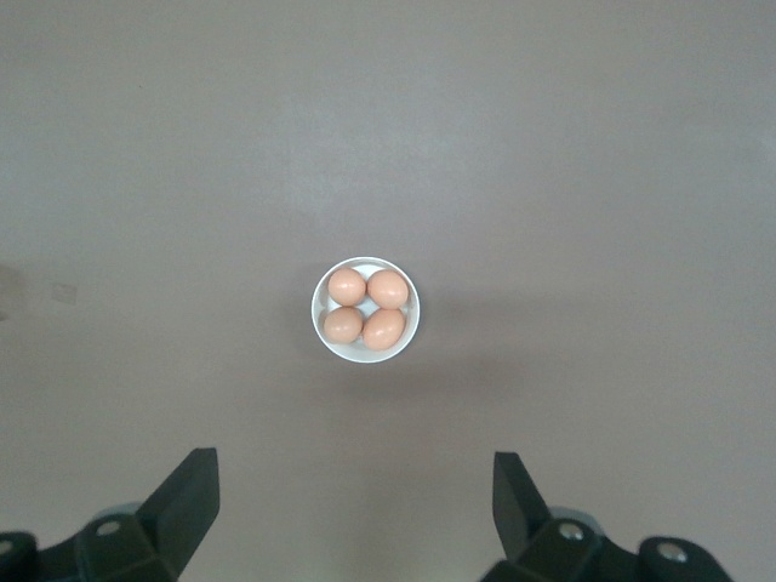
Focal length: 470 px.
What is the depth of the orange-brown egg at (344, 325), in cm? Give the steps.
True size ≈ 4.1 cm
Edges: (324, 325), (361, 325)
Apparent size = 361 - 324 = 37 px
Distance = focal length × true size / apparent size = 470 × 4.1 / 37 = 52.1 cm
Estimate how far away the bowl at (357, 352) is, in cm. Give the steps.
True size ≈ 12.1 cm
Edges: (312, 310), (420, 310)
Apparent size = 420 - 312 = 108 px
Distance = focal length × true size / apparent size = 470 × 12.1 / 108 = 52.7 cm
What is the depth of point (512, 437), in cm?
58.6
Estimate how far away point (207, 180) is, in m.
0.541
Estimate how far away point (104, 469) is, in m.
0.596
